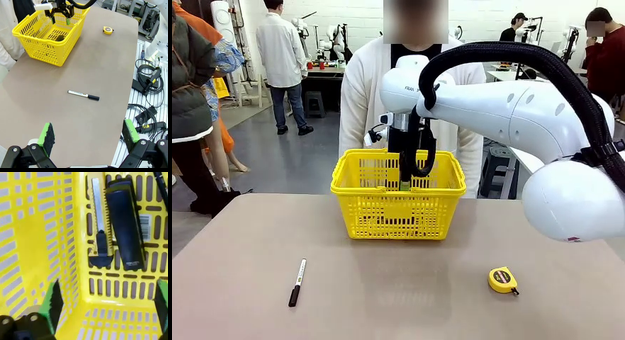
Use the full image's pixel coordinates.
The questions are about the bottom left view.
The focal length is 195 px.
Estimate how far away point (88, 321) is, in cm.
30.3
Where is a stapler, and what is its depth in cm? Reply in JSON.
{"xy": [124, 225], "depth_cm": 24.1}
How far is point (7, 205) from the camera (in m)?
0.163
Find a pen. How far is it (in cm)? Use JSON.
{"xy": [162, 191], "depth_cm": 24.1}
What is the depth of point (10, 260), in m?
0.171
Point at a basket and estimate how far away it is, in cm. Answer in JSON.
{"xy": [15, 206], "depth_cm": 17.4}
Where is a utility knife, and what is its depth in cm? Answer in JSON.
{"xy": [98, 220], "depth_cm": 27.6}
